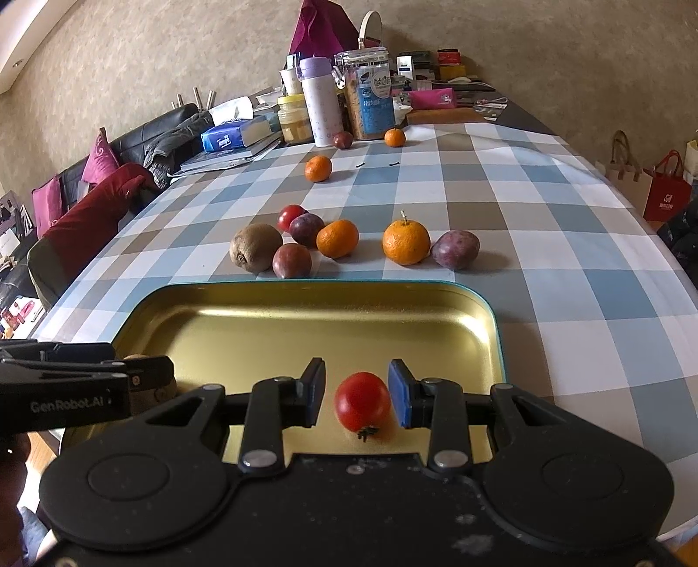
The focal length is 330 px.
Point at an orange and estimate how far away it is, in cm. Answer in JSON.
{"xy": [338, 239], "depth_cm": 29.5}
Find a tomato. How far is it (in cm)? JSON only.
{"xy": [362, 398], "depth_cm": 15.7}
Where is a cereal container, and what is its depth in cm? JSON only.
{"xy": [364, 67], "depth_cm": 49.9}
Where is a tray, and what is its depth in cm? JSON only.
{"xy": [236, 335], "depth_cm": 25.5}
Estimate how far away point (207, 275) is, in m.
0.338
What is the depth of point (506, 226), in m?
0.317
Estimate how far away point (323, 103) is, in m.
0.555
